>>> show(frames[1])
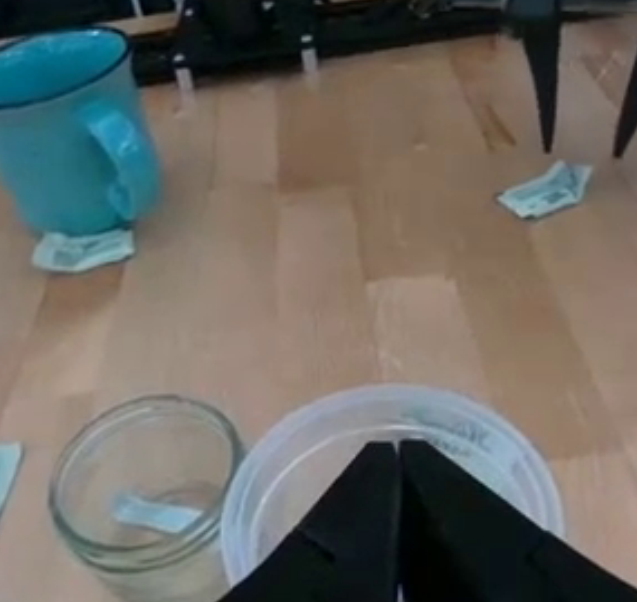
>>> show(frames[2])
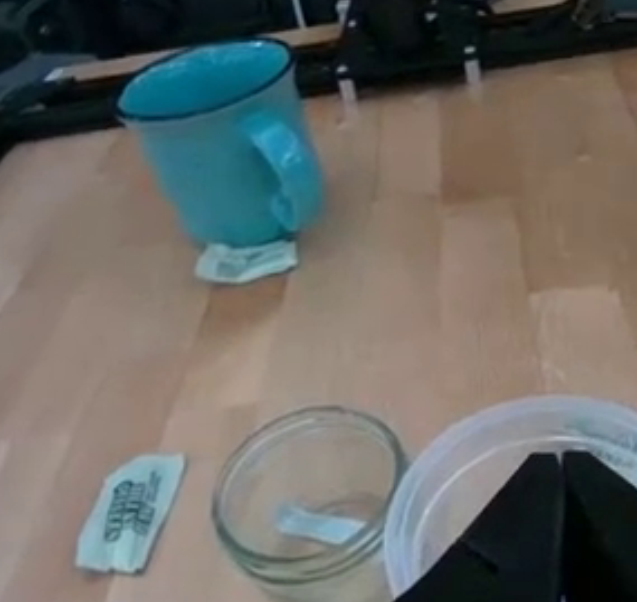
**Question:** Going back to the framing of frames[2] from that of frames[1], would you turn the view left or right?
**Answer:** Left.

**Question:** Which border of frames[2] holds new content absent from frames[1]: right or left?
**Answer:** Left.

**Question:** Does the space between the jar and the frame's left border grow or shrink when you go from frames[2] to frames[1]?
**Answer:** Shrink.

